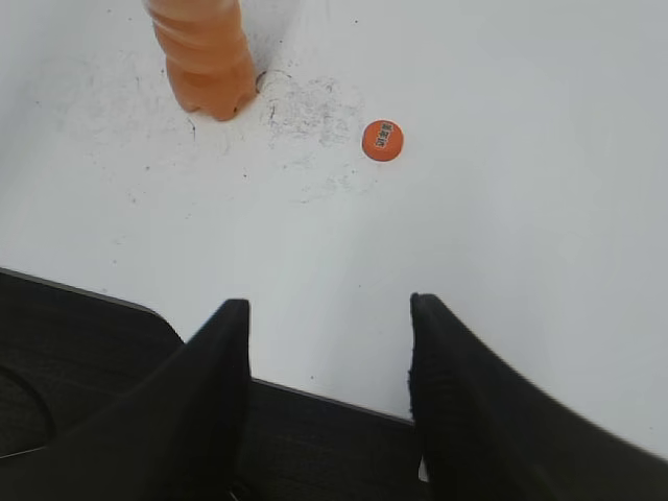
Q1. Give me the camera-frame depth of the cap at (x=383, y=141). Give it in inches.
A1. Approx. 14.0in

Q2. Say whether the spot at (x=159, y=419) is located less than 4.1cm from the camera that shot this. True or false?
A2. False

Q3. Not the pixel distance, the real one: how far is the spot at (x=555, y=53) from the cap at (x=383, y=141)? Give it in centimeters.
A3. Approx. 16.7cm

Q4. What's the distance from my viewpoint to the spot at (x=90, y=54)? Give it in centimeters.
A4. Approx. 39.9cm

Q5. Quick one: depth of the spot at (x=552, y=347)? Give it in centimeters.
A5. Approx. 30.6cm

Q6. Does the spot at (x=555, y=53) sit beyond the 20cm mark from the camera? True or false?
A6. True

